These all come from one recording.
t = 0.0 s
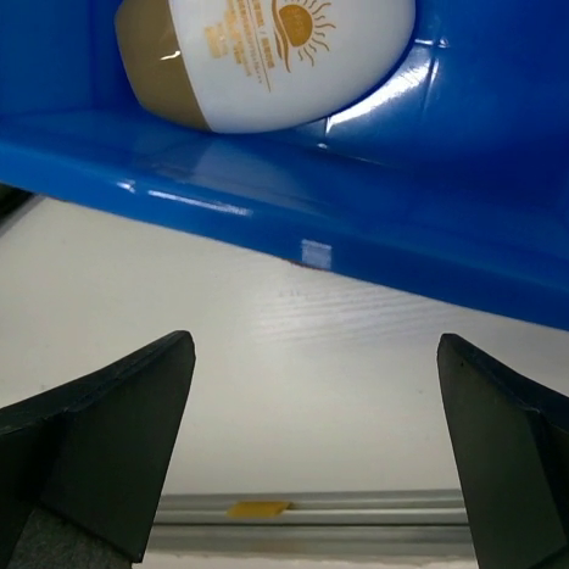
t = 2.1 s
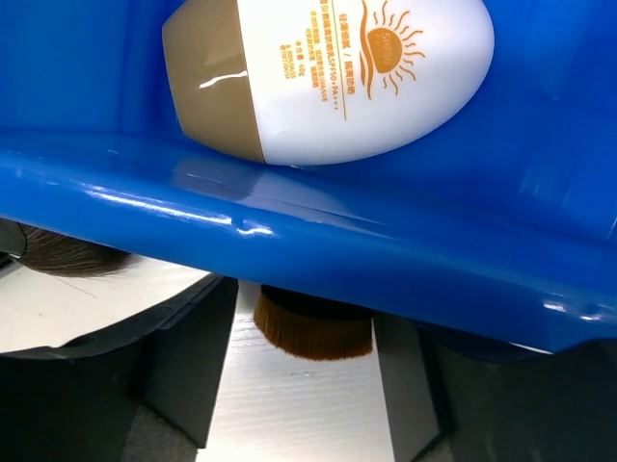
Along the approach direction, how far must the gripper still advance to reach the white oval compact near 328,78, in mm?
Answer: 22
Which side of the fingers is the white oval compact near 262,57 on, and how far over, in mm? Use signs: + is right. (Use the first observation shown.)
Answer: -18
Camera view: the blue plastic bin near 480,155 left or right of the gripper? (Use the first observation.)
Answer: right
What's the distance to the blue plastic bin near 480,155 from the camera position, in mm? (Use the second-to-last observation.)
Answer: 174
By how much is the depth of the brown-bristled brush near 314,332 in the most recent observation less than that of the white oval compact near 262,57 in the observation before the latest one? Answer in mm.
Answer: 25
